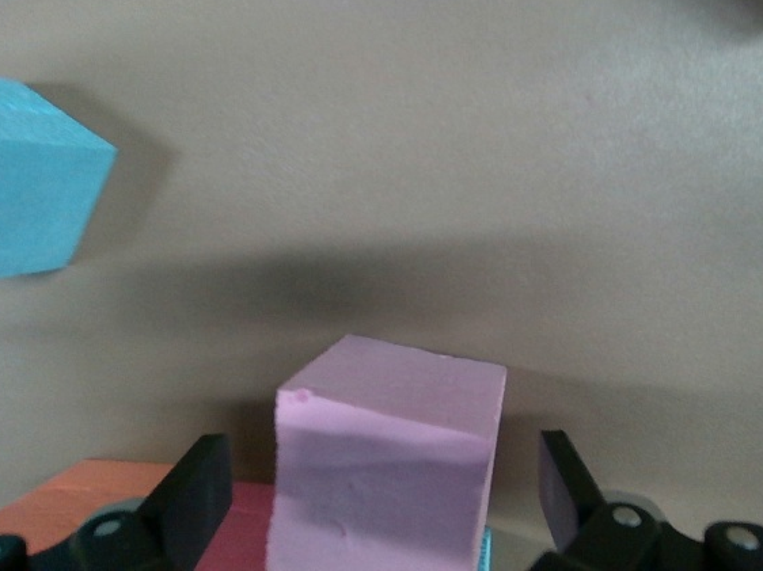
<question>Which way, right or left in the camera view, would the blue block located at (46, 164) need to slide to close the horizontal gap with the pink block located at (387, 427)?
A. left
B. right</question>
<answer>B</answer>
<question>Sweeping your gaze up the frame from its lower edge, which would you notice first, the blue block located at (46, 164) or the pink block located at (387, 427)?
A. the pink block
B. the blue block</question>
<answer>A</answer>
